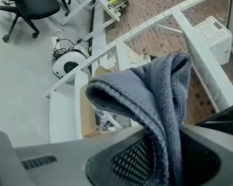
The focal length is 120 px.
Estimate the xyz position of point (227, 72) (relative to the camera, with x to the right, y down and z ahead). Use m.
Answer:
(0.962, -0.141, 0.745)

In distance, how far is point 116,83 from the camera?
93 millimetres

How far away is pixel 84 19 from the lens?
91.76 inches

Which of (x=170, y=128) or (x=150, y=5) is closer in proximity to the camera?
(x=170, y=128)

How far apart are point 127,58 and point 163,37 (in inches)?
35.41

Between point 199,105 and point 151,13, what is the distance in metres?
1.51

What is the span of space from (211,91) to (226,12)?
3.509ft

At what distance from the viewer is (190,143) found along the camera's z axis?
7.8 centimetres

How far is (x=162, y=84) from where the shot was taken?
8.7 centimetres

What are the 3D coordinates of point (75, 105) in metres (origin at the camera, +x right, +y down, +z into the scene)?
(-0.285, 0.087, 0.894)

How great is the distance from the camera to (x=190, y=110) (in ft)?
3.12

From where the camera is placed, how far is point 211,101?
0.78 m

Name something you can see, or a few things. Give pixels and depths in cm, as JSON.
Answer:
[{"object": "cloth", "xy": [155, 104], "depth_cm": 9.0}]

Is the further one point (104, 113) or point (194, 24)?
point (194, 24)

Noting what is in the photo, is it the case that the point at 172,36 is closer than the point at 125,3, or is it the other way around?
the point at 172,36

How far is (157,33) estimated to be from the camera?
1.37 metres

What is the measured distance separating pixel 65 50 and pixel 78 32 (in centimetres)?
87.7

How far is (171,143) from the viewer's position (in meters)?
0.09
